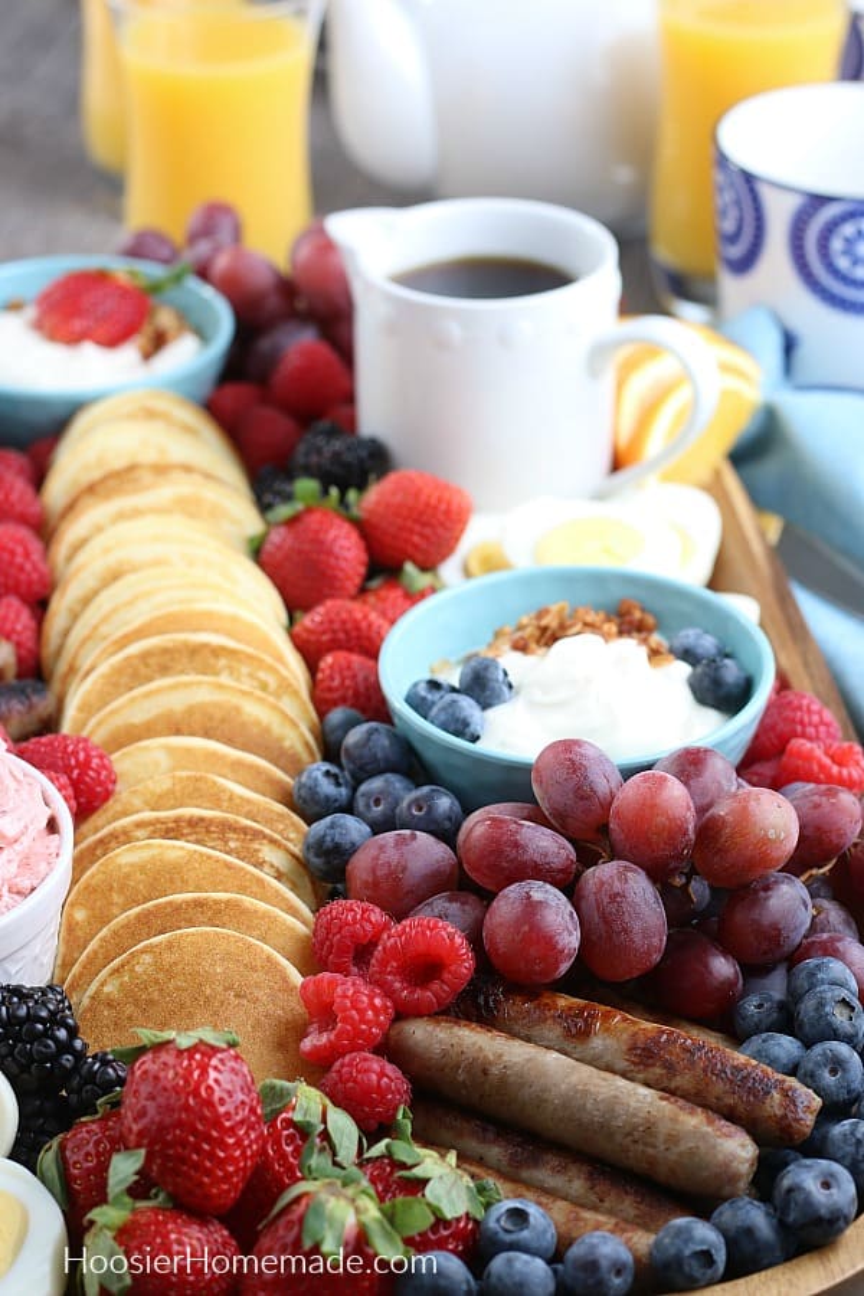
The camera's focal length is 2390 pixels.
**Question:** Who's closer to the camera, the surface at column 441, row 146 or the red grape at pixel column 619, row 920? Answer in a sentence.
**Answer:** In the comparison between the surface at column 441, row 146 and the red grape at pixel column 619, row 920, the closer to the camera is the red grape at pixel column 619, row 920.

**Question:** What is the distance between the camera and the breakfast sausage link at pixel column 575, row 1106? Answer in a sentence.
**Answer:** The range from the camera to the breakfast sausage link at pixel column 575, row 1106 is 46.9 centimetres.

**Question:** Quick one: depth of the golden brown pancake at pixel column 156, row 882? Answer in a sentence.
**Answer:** The depth of the golden brown pancake at pixel column 156, row 882 is 52.8 centimetres.

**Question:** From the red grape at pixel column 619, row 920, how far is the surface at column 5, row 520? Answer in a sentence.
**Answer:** A string stretched from the red grape at pixel column 619, row 920 to the surface at column 5, row 520 would measure 25.2 centimetres.

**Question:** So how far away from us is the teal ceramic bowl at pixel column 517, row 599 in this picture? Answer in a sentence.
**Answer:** From where the picture was taken, the teal ceramic bowl at pixel column 517, row 599 is about 60.8 centimetres away.

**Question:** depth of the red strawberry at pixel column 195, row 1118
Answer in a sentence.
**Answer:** The red strawberry at pixel column 195, row 1118 lies at roughly 43.8 centimetres from the camera.

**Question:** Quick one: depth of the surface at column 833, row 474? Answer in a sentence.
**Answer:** The range from the camera to the surface at column 833, row 474 is 69.8 centimetres.

